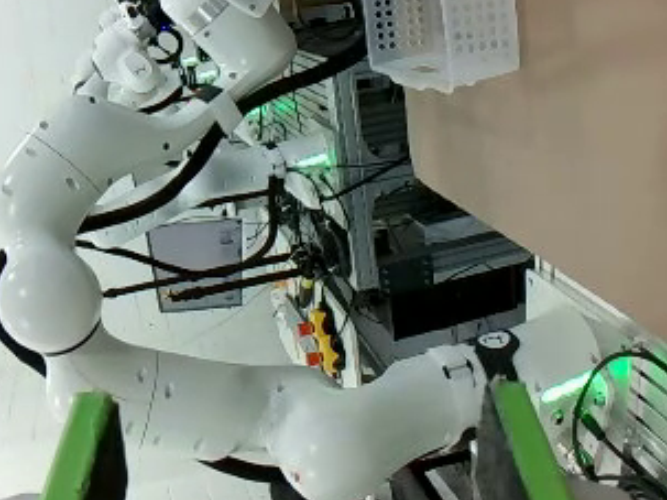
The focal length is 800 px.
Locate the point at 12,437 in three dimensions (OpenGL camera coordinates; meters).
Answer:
(-1.689, -1.015, -3.912)

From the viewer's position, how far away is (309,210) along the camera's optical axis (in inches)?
83.14

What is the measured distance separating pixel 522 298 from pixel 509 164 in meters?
1.942

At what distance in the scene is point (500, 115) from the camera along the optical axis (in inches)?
29.36

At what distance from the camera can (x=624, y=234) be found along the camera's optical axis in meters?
0.587

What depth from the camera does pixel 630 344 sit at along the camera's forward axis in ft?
2.755

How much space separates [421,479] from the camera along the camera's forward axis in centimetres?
262.2

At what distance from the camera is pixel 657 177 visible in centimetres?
53.3

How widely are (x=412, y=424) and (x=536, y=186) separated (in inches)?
11.12

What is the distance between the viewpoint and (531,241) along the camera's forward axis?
73.7 cm

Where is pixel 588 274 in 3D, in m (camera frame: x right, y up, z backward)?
(0.216, -0.022, -0.651)

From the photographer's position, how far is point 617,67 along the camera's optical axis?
0.550 metres

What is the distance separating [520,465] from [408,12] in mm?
768

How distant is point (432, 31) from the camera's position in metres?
0.834

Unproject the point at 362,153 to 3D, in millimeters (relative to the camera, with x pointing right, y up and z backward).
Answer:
(69, 229, -1879)

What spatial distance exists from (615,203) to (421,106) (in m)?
0.390
